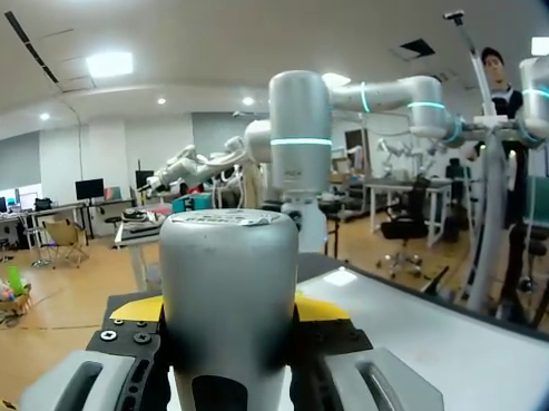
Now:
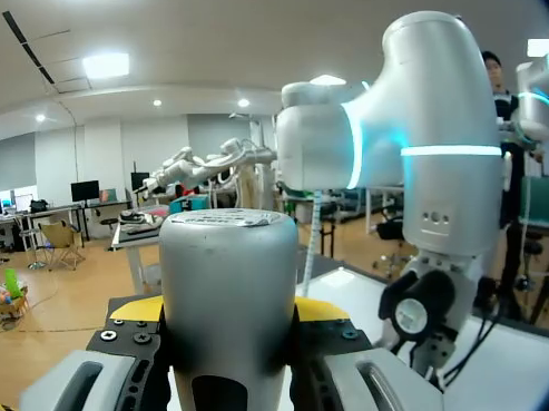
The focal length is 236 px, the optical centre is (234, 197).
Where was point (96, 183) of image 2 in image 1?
[100, 181]
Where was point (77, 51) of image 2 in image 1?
[80, 51]
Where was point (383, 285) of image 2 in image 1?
[385, 286]
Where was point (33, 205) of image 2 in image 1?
[38, 203]
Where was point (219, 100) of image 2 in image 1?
[224, 99]
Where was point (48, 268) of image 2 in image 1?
[52, 266]
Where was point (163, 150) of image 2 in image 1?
[167, 149]
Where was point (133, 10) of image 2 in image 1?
[135, 9]
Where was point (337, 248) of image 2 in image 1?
[341, 247]
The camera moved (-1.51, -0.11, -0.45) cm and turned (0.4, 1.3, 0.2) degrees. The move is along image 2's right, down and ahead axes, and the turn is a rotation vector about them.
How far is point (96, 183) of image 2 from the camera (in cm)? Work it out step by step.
Same point in image 1: (100, 181)
Lens distortion: too large to triangulate
Estimated depth ≈ 395.9 cm
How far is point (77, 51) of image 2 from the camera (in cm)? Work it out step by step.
Same point in image 1: (80, 51)
Lens distortion: too large to triangulate
Estimated depth ≈ 182.6 cm
